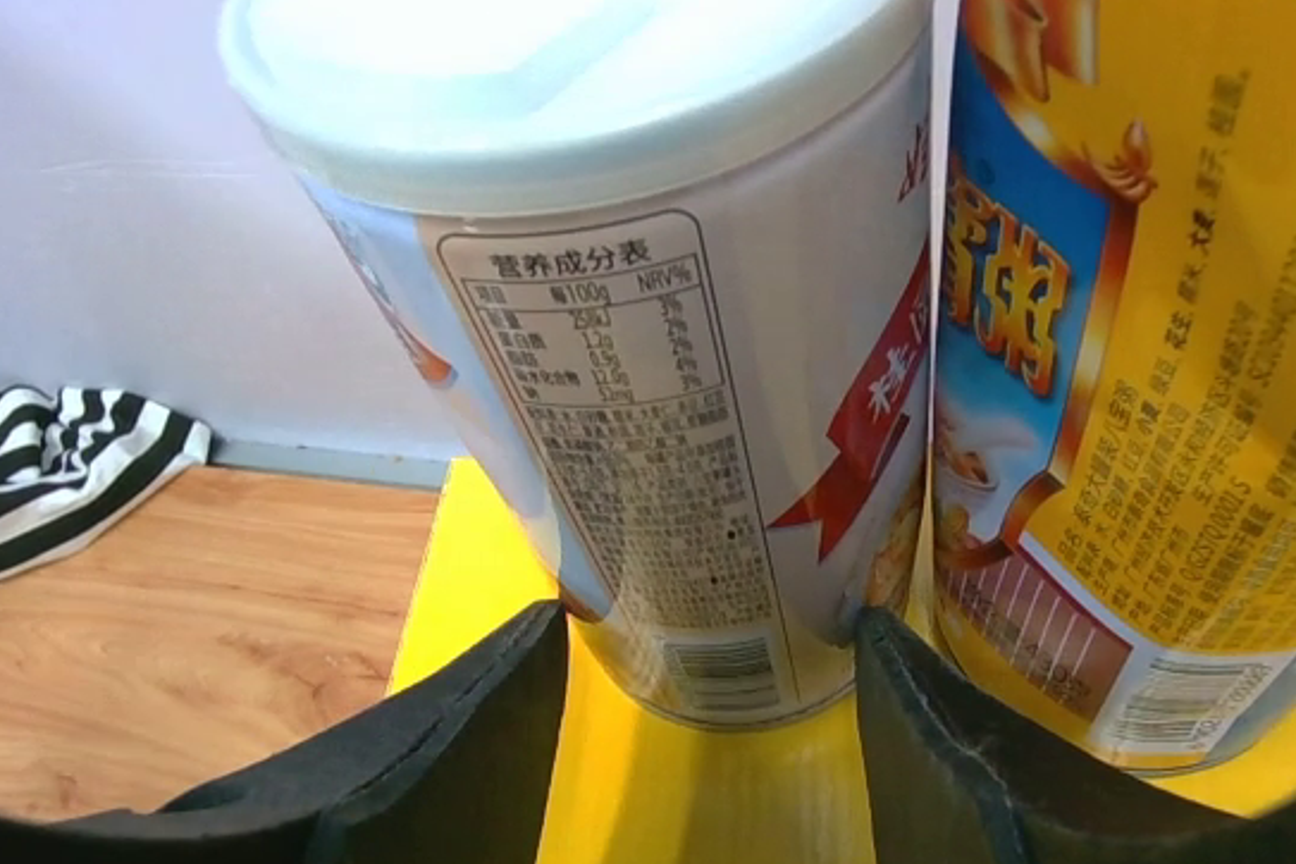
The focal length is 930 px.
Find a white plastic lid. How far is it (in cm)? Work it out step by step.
Position in the image: (447, 77)
Edges: (230, 77), (881, 77)
Size in the image = 881 − 230 = 651 px
True size ≈ 5.3 cm
Depth = focal length × true size ÷ size in the image = 930 × 5.3 ÷ 651 = 7.6 cm
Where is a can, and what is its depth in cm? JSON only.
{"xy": [616, 177], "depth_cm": 6.8}
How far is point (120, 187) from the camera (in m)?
0.52
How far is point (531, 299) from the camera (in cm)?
7.8
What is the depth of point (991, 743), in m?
0.09
